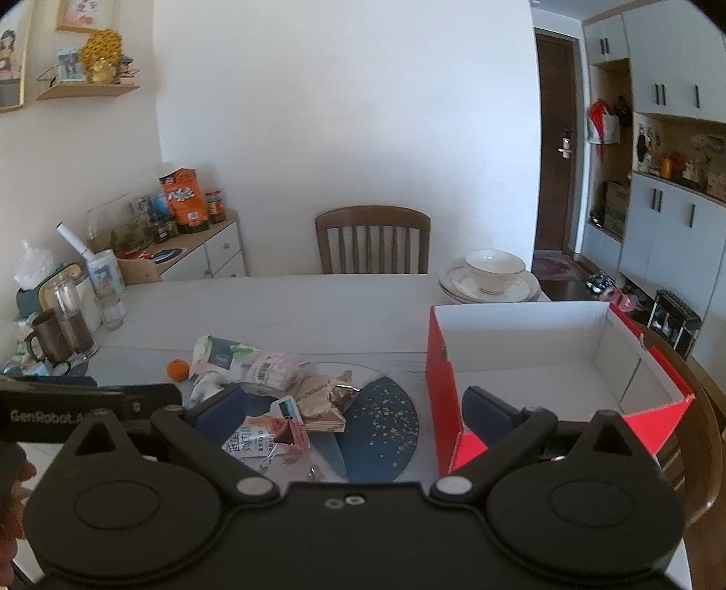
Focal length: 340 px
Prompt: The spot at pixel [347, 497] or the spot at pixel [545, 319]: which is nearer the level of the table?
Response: The spot at pixel [545, 319]

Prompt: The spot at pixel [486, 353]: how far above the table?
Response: 0.034 m

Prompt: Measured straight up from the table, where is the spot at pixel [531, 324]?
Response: 0.077 m

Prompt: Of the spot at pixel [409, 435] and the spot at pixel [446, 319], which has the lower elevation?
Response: The spot at pixel [409, 435]

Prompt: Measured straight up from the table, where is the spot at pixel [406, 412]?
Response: 0.000 m

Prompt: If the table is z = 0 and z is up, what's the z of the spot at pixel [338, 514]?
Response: 0.251 m

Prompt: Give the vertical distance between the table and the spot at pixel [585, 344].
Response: 0.040 m

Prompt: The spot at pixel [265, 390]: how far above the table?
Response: 0.027 m

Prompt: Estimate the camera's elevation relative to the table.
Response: 0.305 m

